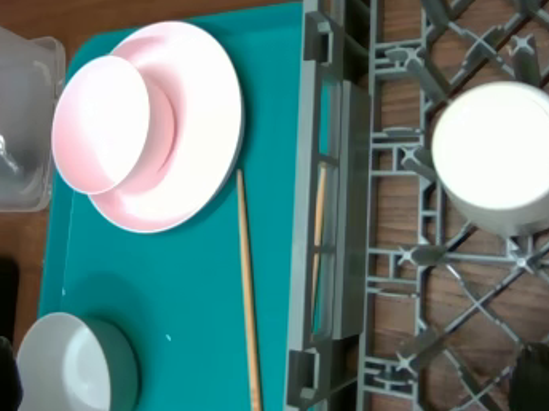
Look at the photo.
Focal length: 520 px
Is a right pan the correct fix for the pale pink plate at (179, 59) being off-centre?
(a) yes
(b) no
(b)
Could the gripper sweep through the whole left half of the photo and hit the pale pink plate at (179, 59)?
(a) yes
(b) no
(a)
